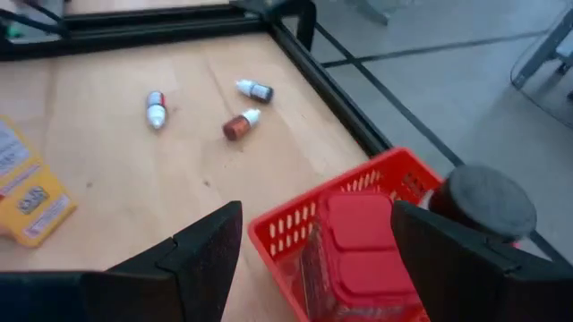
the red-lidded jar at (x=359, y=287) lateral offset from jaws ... Right by 0.024 metres
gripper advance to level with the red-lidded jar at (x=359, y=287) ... 0.014 metres
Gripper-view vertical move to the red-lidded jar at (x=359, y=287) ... Down
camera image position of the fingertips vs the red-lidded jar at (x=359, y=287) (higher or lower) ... Higher
